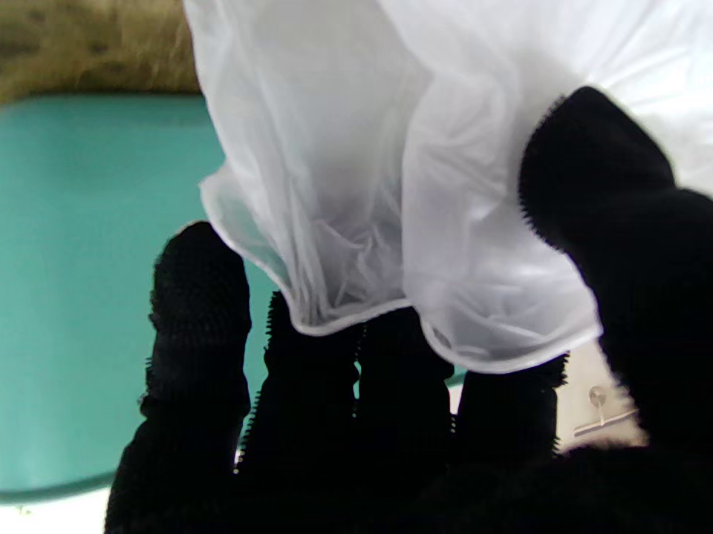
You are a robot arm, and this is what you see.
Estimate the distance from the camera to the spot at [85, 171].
Approx. 6.4 inches
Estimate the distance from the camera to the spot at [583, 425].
Approx. 24.3 inches
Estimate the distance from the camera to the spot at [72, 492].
Approx. 5.8 inches
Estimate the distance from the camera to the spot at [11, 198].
Approx. 6.3 inches
